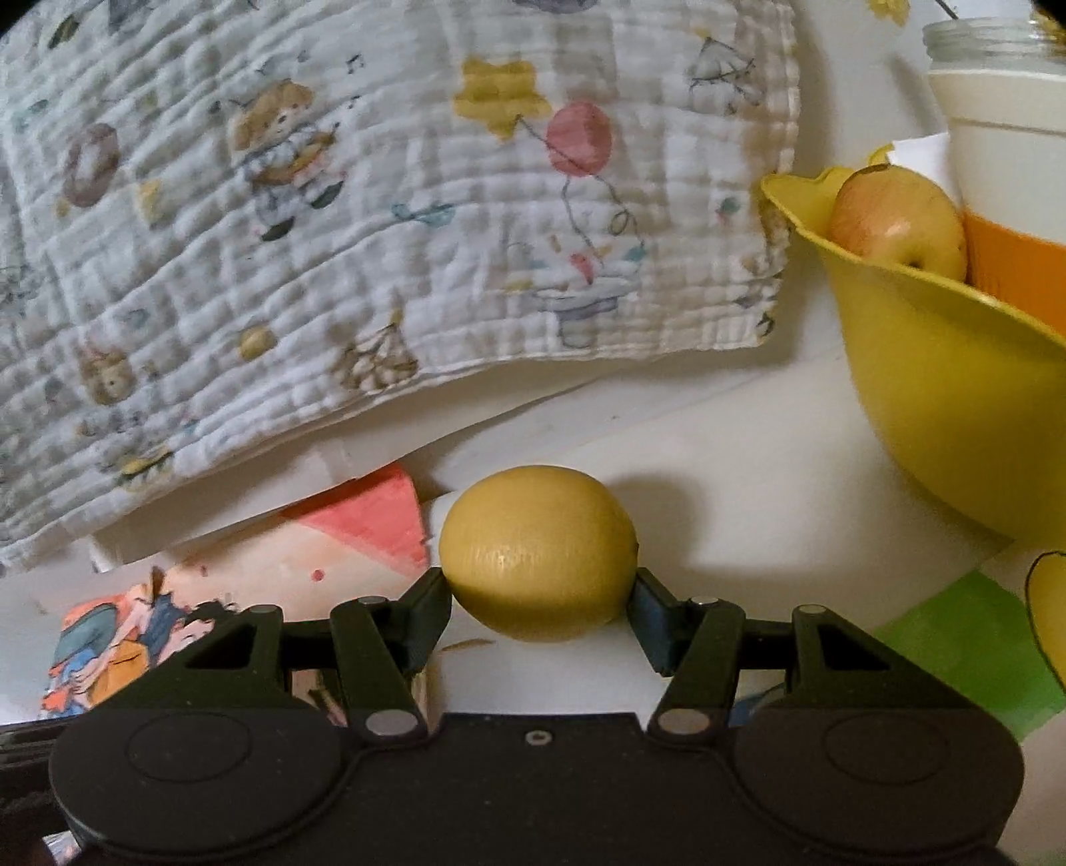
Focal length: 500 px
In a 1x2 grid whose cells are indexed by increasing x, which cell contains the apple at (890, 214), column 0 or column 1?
Column 1.

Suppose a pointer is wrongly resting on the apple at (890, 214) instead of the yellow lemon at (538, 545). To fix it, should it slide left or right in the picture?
Left.

